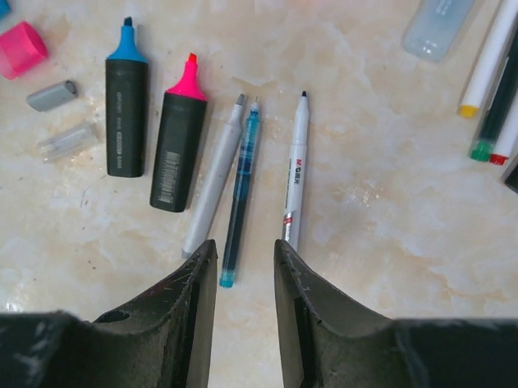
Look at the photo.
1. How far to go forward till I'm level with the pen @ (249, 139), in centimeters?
roughly 9.1 cm
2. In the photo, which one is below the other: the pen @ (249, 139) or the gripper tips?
the gripper tips
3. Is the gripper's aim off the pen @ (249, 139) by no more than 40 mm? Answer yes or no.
yes
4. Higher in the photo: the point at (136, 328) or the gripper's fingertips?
the gripper's fingertips
